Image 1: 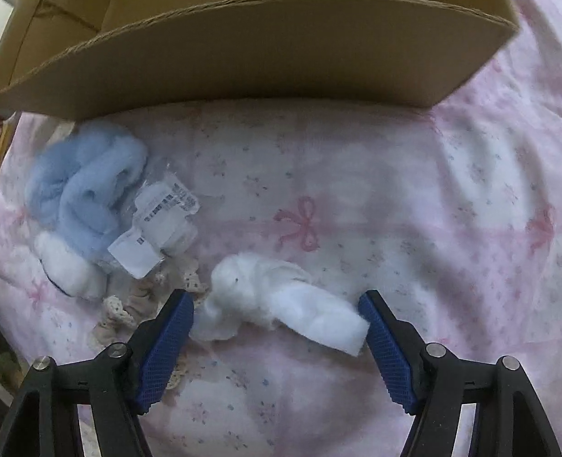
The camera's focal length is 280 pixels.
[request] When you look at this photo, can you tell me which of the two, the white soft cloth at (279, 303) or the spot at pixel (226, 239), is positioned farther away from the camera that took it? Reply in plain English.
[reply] The spot at pixel (226, 239) is the farther one.
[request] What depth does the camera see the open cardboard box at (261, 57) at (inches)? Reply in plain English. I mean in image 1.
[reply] Roughly 3.7 in from the viewpoint.
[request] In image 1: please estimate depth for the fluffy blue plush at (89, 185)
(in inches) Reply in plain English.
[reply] 4.4 in or so.
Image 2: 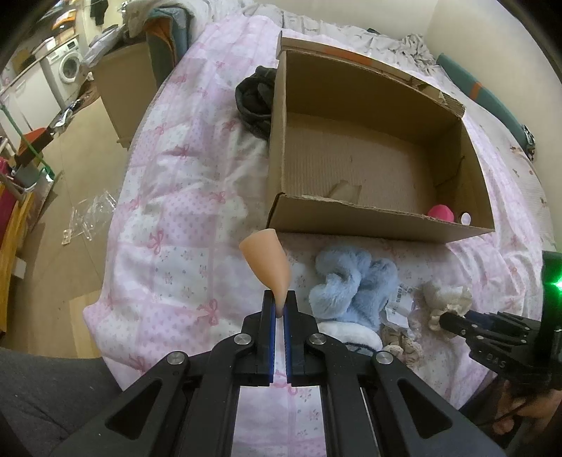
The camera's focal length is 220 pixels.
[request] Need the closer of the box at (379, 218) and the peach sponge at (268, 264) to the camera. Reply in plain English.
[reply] The peach sponge sits closer.
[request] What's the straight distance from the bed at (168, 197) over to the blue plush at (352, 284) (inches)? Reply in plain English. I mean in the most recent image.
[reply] About 8.0 in, straight-line.
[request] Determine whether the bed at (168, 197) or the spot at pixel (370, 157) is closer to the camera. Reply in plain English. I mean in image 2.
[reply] Going with the bed at (168, 197).
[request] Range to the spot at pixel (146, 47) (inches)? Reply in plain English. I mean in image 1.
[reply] Roughly 3.1 in.
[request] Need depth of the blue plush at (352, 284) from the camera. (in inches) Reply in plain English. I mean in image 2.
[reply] 6.1 in.
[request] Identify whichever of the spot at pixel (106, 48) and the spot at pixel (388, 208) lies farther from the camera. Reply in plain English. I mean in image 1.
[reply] The spot at pixel (388, 208).
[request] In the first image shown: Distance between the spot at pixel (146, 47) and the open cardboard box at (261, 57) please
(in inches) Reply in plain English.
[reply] Roughly 1.8 in in a straight line.
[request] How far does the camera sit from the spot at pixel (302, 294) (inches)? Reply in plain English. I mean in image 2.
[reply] Roughly 7.6 in.
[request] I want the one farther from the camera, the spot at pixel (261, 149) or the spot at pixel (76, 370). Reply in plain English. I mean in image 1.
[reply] My answer is the spot at pixel (261, 149).
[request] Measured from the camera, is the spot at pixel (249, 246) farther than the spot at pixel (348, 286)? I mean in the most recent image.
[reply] no
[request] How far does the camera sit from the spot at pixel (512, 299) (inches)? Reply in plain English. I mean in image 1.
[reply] Roughly 3.8 in.
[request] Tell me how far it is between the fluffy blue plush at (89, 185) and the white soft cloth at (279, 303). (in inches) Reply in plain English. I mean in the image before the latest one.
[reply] I get 4.1 in.
